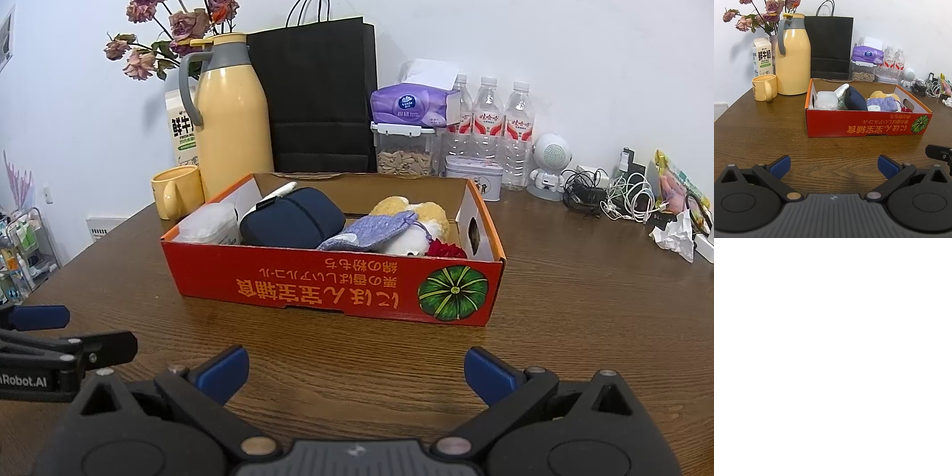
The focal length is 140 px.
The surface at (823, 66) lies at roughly five hundred eighty-nine millimetres from the camera.
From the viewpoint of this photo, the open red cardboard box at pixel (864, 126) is two hundred ninety-five millimetres away.
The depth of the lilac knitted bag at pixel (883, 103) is three hundred eighty millimetres.
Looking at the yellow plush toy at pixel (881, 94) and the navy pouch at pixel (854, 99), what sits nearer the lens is the navy pouch.
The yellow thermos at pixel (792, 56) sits four hundred twenty-six millimetres from the camera.
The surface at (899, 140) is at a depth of three hundred eight millimetres.
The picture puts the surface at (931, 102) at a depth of five hundred eighty-six millimetres.
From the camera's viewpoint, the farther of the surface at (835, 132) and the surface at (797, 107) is the surface at (797, 107).
